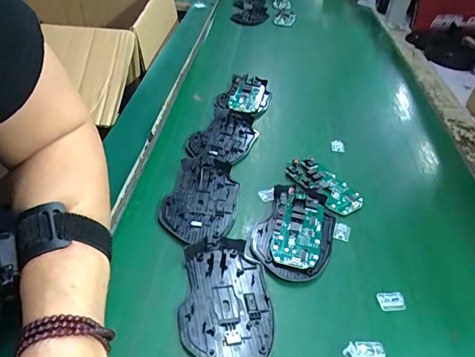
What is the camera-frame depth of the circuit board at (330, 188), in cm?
44.2
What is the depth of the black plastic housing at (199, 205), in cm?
39.2
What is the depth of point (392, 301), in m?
0.327
